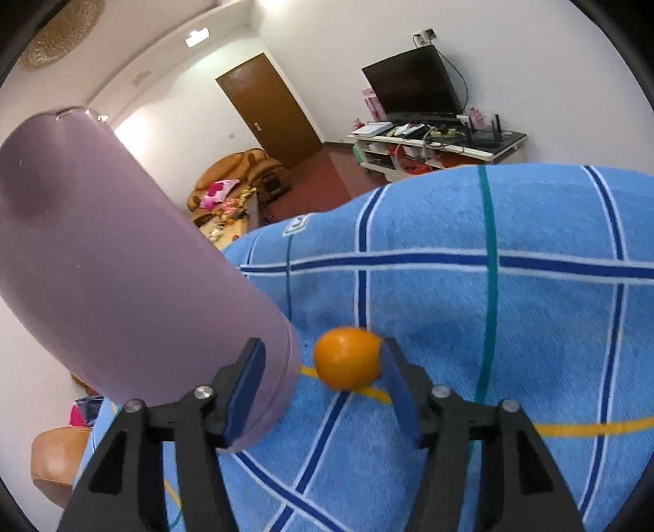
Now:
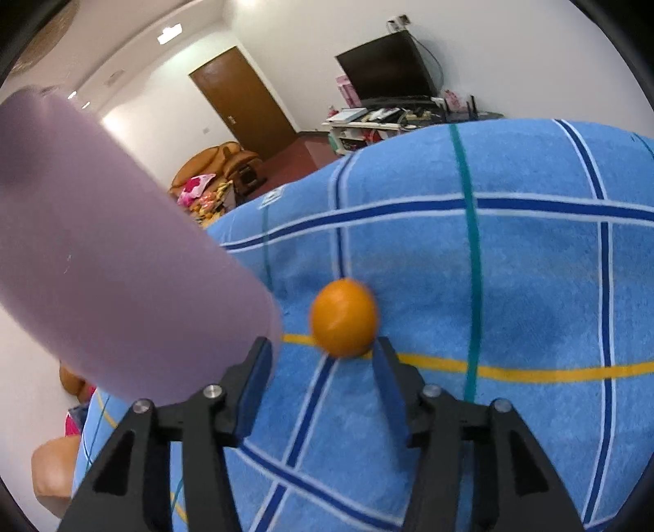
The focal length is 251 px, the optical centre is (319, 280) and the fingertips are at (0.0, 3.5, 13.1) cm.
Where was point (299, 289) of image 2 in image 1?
[318, 323]
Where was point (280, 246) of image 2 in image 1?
[302, 279]
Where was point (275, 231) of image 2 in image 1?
[298, 263]
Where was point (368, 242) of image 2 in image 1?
[389, 289]
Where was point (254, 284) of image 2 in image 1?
[272, 311]
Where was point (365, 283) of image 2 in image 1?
[383, 327]
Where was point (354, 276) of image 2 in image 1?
[373, 319]
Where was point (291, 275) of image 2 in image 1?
[311, 309]
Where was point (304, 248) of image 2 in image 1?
[326, 285]
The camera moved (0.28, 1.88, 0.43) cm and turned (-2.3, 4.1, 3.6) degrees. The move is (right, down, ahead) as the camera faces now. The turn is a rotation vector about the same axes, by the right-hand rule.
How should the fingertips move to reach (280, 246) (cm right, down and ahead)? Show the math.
In image 1: (302, 279)
Lens distortion: small
Corrected for the turn = (302, 279) rotated by (2.3, -4.1, -3.6) degrees = (283, 271)
Shift in y = 271 - 246 = 25 px
Pixels from centre = 271 - 280 = -9 px
Depth = (focal length * move down - pixels from centre * move ahead) / shift = (251 * 1.88 - (-9) * 0.43) / 25 = (471.88 - (-3.87)) / 25 = 475.75 / 25 = 19.0 cm
Right of the camera = (x - centre x) * depth / focal length = (280 - 319) * 19.0 / 251 = -3.0 cm
Down from the camera = (y - centre y) * depth / focal length = (246 - 280) * 19.0 / 251 = -2.6 cm
Offset = (right, down, depth) - fingertips = (-3.0, -2.6, 19.0) - (0.0, 3.5, 13.1) = (-3.0, -6.1, 5.9) cm
Between the fingers? no
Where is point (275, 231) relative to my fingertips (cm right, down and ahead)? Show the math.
In image 1: (298, 263)
Lens distortion: small
Corrected for the turn = (298, 263) rotated by (2.3, -4.1, -3.6) degrees = (278, 255)
Shift in y = 255 - 231 = 24 px
Pixels from centre = 255 - 280 = -25 px
Depth = (focal length * move down - pixels from centre * move ahead) / shift = (251 * 1.88 - (-25) * 0.43) / 24 = (471.88 - (-10.75)) / 24 = 482.63 / 24 = 20.1 cm
Right of the camera = (x - centre x) * depth / focal length = (275 - 319) * 20.1 / 251 = -3.5 cm
Down from the camera = (y - centre y) * depth / focal length = (231 - 280) * 20.1 / 251 = -3.9 cm
Offset = (right, down, depth) - fingertips = (-3.5, -3.9, 20.1) - (0.0, 3.5, 13.1) = (-3.5, -7.4, 7.0) cm
Between the fingers? no
